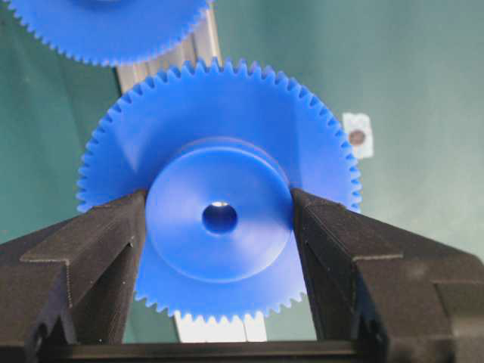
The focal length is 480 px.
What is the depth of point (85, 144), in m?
0.342
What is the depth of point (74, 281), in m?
0.104
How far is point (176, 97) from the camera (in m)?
0.163
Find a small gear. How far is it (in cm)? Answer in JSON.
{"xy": [228, 165], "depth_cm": 15.5}
